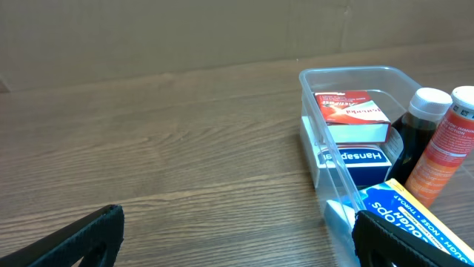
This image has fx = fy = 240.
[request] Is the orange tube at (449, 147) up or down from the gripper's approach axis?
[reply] Go down.
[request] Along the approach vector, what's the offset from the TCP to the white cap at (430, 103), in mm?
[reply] About 143 millimetres.
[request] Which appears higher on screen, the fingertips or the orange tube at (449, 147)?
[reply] In the shot, the orange tube at (449, 147) appears higher than the fingertips.
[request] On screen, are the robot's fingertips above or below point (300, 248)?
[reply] The robot's fingertips appear above point (300, 248) in the photo.
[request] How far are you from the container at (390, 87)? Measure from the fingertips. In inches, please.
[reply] I'd put it at 12.5 inches.
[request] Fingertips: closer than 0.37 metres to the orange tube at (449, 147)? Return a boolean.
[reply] true
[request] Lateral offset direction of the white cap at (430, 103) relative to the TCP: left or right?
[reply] Should be right.
